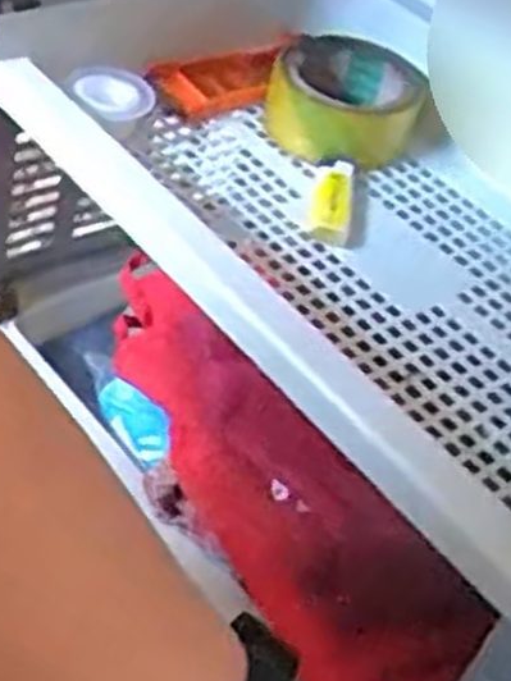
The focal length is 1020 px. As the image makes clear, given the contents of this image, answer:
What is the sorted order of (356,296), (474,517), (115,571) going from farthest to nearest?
1. (356,296)
2. (474,517)
3. (115,571)

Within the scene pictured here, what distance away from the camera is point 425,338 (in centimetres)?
56.1

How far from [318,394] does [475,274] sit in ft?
0.64

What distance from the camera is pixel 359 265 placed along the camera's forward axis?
58.7 centimetres

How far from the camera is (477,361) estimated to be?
0.56 meters

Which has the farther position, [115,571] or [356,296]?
[356,296]

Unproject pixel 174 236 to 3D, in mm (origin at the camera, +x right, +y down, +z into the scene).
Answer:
(-41, -53, 513)

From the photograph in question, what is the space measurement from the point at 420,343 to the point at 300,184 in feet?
0.45

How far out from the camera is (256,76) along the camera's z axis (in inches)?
27.19

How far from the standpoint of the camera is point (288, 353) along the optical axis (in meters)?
0.47

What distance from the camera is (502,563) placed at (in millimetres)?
405

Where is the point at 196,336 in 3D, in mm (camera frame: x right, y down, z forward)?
(-39, -3, 674)

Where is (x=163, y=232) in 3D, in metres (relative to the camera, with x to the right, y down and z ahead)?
(-0.047, -0.055, 0.517)

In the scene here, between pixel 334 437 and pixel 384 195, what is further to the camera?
pixel 384 195

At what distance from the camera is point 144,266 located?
707 millimetres

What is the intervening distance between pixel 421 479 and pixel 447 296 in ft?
0.58

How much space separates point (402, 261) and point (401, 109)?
0.11 metres

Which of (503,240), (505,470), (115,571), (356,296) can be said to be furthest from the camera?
(503,240)

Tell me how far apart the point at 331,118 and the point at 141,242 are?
0.641 feet

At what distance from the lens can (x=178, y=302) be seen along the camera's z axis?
0.68 m

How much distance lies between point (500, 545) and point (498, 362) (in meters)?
0.17

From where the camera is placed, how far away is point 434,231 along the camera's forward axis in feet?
2.10

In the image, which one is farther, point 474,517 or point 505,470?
point 505,470
